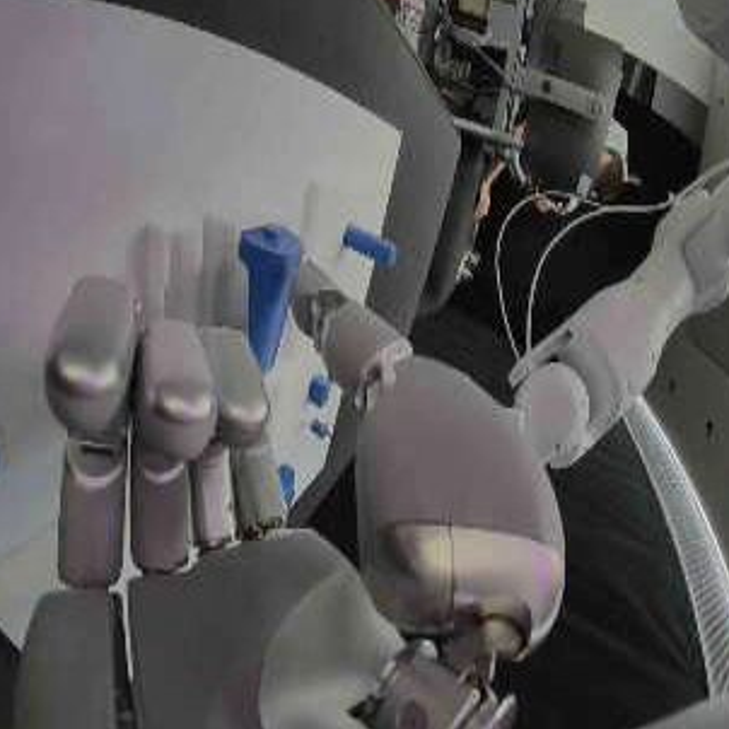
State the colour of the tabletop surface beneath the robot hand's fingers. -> White or pale grey
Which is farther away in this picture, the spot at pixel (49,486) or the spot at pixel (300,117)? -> the spot at pixel (300,117)
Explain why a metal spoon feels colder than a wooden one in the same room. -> Metal conducts heat away from your hand faster than wood does.
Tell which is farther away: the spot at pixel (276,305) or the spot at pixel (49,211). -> the spot at pixel (276,305)
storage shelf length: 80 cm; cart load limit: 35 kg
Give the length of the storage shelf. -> 80 cm
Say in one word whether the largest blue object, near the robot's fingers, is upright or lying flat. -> Upright
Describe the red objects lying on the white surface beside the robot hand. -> The objects on the white surface are blue, not red.
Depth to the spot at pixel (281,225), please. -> 0.183 m
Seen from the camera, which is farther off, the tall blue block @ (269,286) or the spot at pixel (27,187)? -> the tall blue block @ (269,286)
